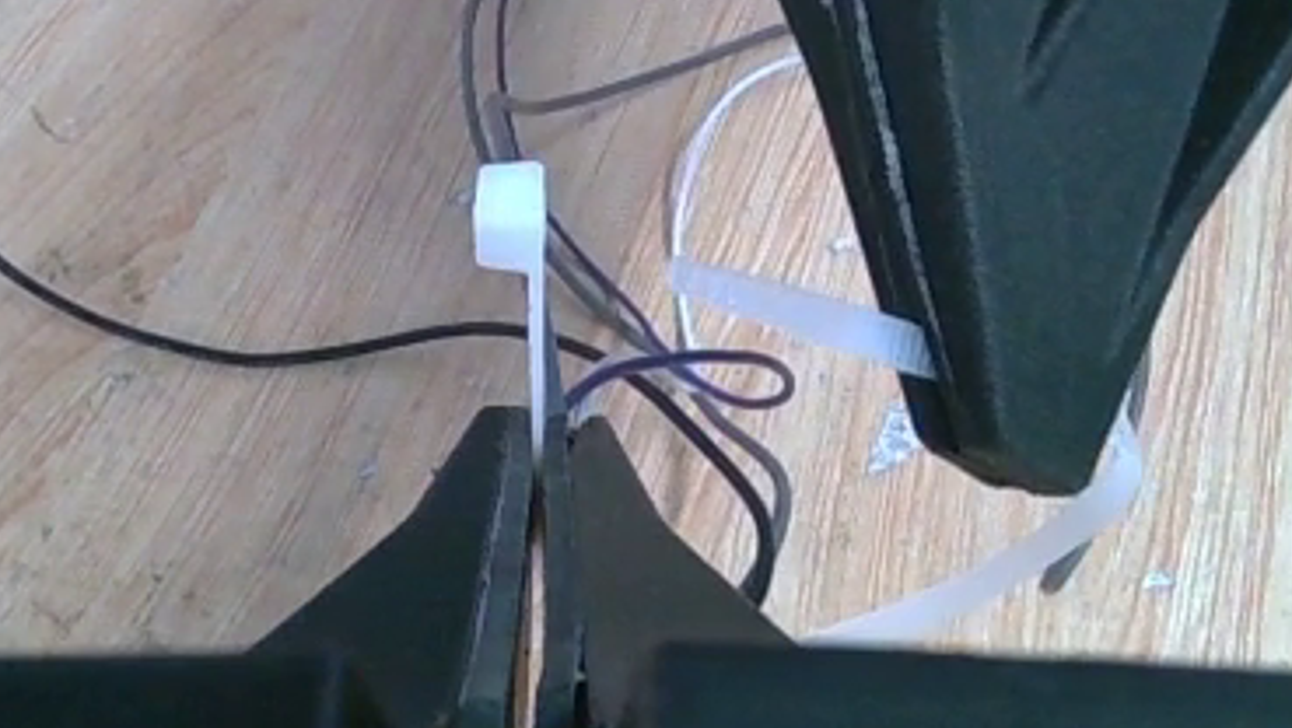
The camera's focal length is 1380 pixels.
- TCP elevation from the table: 10.8 cm
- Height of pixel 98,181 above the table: 0.0 cm
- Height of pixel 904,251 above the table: 13.8 cm
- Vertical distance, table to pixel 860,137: 14.3 cm
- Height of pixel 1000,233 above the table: 14.2 cm
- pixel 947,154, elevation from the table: 14.7 cm
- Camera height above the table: 24.2 cm
